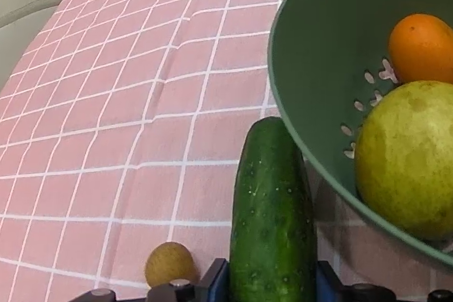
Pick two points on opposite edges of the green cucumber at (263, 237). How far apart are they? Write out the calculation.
Actual size ~ 3.3 cm
Edges: (231, 236), (316, 240)
Size in pixels = sqrt((316 - 231)**2 + (240 - 236)**2) = 85 px
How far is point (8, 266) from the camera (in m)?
0.230
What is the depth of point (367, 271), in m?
0.167
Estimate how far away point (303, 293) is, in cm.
12.5
